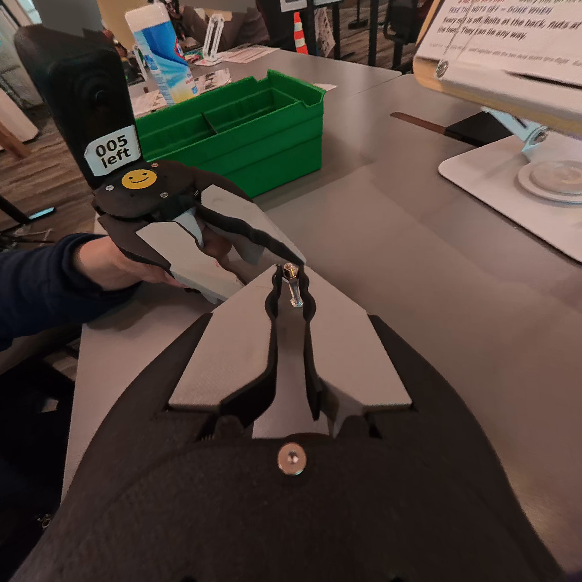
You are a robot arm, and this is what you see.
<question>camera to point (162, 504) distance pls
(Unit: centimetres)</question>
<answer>4.3</answer>
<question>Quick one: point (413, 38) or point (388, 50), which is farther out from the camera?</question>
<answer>point (388, 50)</answer>
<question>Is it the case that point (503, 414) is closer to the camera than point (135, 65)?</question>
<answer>Yep.</answer>
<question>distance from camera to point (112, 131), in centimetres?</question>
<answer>16.6</answer>
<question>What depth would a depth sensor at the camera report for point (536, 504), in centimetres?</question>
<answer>13.9</answer>
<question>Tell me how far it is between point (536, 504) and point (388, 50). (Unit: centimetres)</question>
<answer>458.8</answer>
